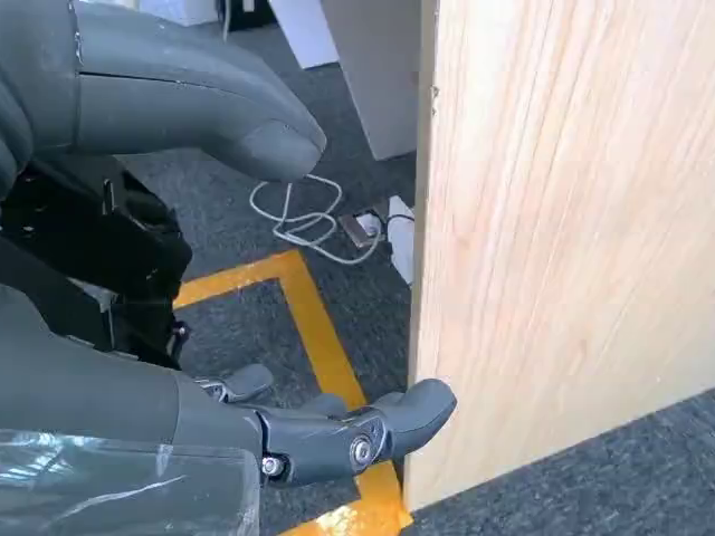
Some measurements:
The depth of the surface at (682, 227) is 428 mm.
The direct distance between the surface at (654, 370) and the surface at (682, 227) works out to 315 mm.
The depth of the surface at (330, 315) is 974 mm.
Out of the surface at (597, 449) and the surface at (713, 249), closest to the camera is the surface at (713, 249).
